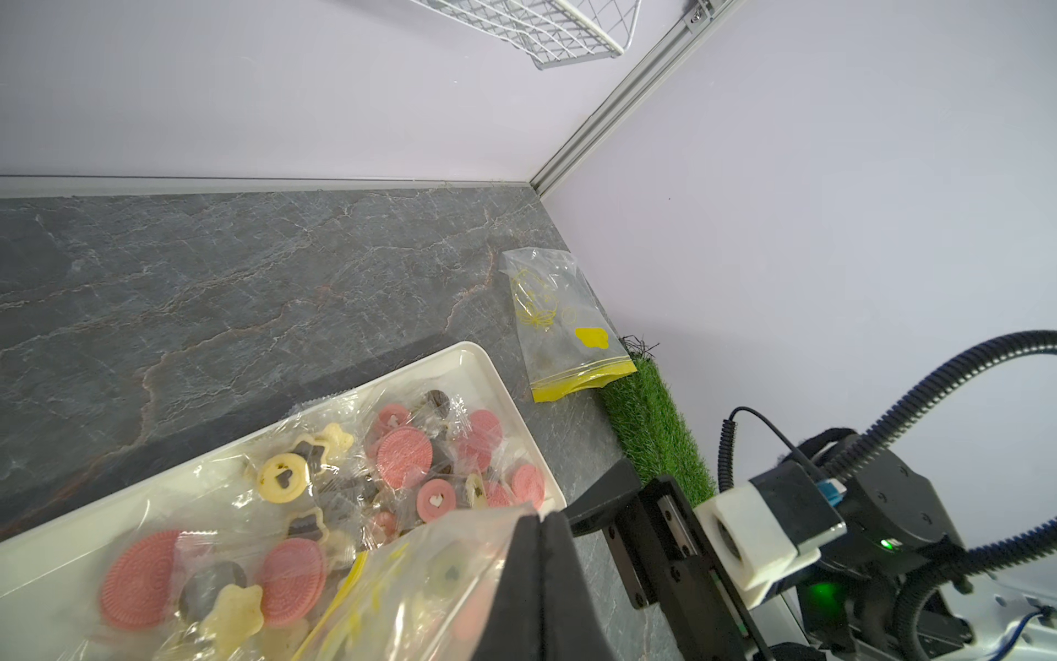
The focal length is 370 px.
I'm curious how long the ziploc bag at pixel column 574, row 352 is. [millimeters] 198
